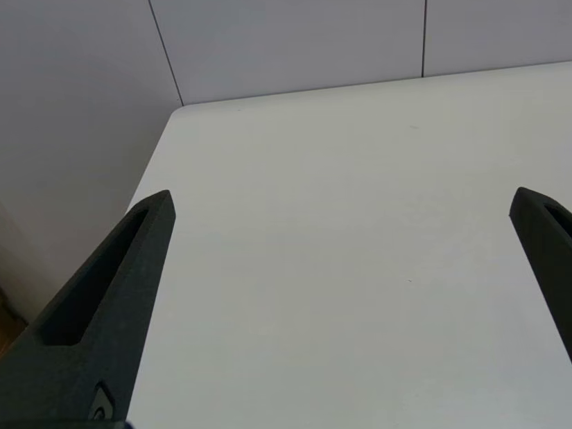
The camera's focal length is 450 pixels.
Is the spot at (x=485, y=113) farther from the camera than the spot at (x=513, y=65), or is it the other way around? the spot at (x=513, y=65)
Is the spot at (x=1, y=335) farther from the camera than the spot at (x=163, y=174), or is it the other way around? the spot at (x=1, y=335)
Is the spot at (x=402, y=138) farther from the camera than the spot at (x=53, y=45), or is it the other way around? the spot at (x=53, y=45)
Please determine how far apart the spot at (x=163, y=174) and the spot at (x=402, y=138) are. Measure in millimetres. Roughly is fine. Estimated: 318 millimeters.
